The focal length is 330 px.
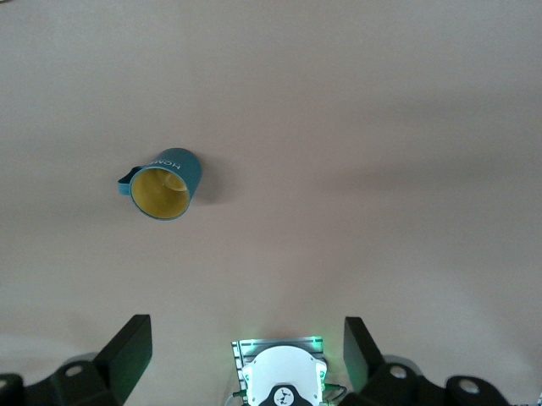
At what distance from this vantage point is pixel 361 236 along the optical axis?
0.59 meters

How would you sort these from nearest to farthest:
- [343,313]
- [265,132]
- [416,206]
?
[265,132] < [416,206] < [343,313]

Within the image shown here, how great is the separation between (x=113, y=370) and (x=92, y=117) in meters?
0.48

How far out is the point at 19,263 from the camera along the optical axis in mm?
616

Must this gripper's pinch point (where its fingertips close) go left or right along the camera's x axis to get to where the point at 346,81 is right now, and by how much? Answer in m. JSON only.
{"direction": "right", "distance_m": 0.117}

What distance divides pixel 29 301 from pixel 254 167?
0.55m

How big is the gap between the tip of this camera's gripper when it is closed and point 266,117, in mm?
383

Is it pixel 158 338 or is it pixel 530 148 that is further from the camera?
pixel 158 338

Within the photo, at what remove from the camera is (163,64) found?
462 millimetres

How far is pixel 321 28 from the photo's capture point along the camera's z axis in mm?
441

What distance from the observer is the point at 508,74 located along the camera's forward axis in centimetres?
46.7

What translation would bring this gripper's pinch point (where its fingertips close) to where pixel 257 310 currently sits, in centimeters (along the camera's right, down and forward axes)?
(-2.0, 15.8, 50.5)

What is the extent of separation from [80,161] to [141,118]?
0.13 metres

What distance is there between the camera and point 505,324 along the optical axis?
68.5 centimetres

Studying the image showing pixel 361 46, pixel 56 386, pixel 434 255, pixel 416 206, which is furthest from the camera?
pixel 434 255

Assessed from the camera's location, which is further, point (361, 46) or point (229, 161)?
point (229, 161)

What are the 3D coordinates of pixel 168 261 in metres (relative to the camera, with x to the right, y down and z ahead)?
(-0.196, 0.108, 0.615)

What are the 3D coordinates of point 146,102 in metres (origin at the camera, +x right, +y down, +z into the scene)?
(-0.188, -0.152, 0.487)

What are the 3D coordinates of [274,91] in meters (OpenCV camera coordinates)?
(0.002, -0.165, 0.479)

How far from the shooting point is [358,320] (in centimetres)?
14.1

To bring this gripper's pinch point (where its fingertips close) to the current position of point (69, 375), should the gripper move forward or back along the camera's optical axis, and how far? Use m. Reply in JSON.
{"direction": "back", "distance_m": 0.062}

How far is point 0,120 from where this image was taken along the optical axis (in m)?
0.50

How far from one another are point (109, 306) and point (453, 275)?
27.01 inches

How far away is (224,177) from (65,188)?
0.27 metres

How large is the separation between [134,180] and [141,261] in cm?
22.5

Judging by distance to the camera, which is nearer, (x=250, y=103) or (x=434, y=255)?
(x=250, y=103)

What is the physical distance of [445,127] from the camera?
0.50 metres
